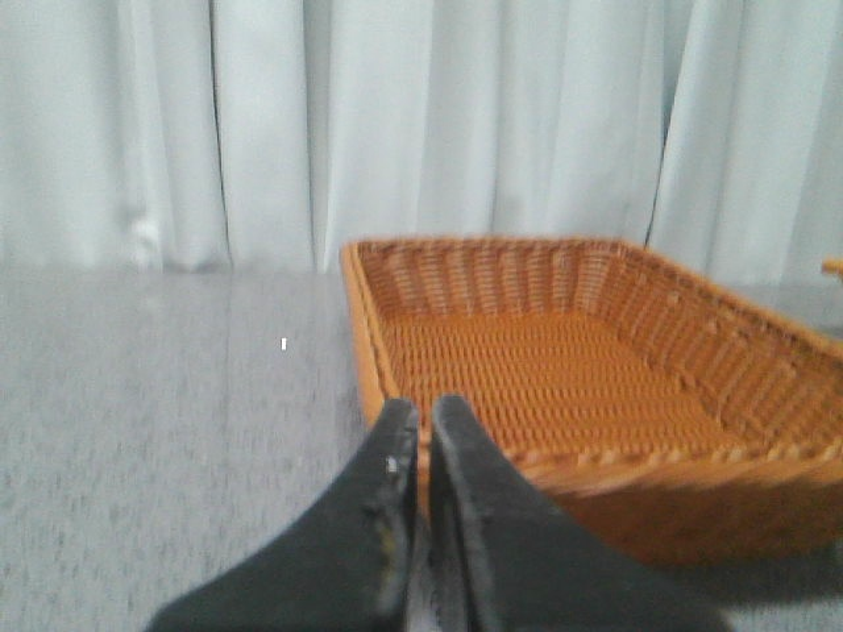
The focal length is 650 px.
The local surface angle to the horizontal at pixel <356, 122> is 87 deg.
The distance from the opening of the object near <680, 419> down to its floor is 57 millimetres.
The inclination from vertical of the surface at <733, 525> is 25 deg.
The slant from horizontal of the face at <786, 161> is 88 deg.
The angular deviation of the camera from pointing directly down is 71 deg.
